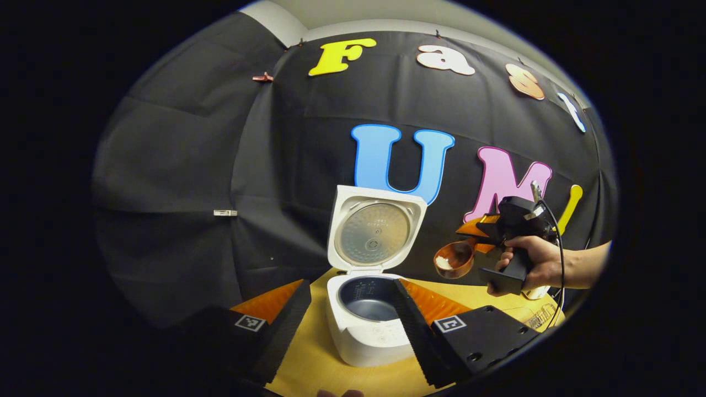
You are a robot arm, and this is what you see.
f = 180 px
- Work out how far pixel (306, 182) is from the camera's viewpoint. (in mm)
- 651mm, roughly.
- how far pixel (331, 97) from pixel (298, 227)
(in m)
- Estimated: 0.618m.
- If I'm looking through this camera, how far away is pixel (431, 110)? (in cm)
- 46.5cm, roughly.
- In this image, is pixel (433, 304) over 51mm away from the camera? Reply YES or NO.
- YES
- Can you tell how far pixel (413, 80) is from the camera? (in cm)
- About 45.8cm.
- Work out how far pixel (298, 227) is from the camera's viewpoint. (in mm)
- 722mm.
